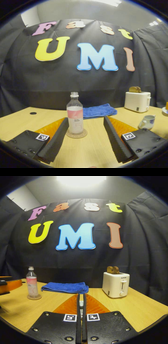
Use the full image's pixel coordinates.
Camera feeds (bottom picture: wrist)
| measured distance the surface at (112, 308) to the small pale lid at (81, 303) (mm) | 287 |
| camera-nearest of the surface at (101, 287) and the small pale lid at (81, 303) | small pale lid at (81, 303) |
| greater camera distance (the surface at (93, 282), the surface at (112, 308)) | surface at (93, 282) |
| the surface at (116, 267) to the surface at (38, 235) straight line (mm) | 805 |
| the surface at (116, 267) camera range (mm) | 469 |
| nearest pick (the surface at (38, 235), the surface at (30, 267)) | surface at (30, 267) |
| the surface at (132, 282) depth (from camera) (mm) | 580 |
